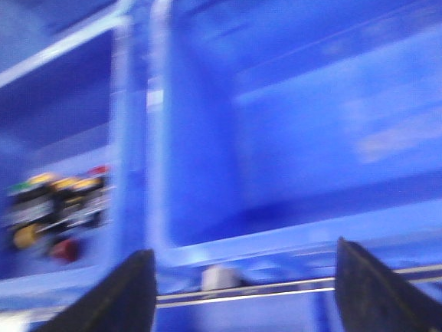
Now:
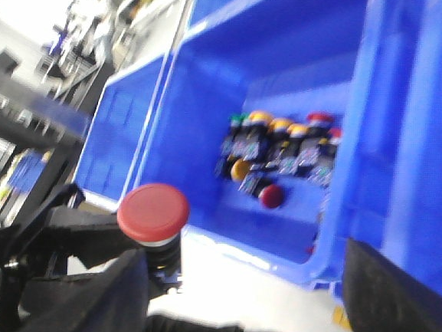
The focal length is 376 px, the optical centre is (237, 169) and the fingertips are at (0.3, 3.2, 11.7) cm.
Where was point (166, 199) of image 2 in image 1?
out of view
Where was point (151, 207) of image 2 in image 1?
out of view
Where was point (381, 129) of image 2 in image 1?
[139, 154]
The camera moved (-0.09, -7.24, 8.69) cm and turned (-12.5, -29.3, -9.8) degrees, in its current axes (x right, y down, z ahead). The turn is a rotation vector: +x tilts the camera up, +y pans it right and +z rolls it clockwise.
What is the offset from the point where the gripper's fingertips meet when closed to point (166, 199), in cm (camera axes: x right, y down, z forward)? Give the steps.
Same point in image 1: out of view, so can't triangulate
Estimated depth ≈ 21.6 cm
Right of the camera = (x - centre x) * depth / focal length = (166 - 237) * 21.6 / 376 = -4.1 cm
Down from the camera = (y - centre y) * depth / focal length = (199 - 169) * 21.6 / 376 = 1.7 cm
From the fingertips = (right, down, depth) - fingertips = (-4.1, 1.7, 21.6) - (0.3, 3.2, 11.7) = (-4.4, -1.5, 9.9) cm
Between the fingers? no
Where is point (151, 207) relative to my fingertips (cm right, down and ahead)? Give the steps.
Same point in image 1: out of view, so can't triangulate
Estimated depth ≈ 21.2 cm
Right of the camera = (x - centre x) * depth / focal length = (151 - 237) * 21.2 / 376 = -4.8 cm
Down from the camera = (y - centre y) * depth / focal length = (207 - 169) * 21.2 / 376 = 2.1 cm
From the fingertips = (right, down, depth) - fingertips = (-4.8, 2.1, 21.2) - (0.3, 3.2, 11.7) = (-5.1, -1.1, 9.5) cm
Between the fingers? no
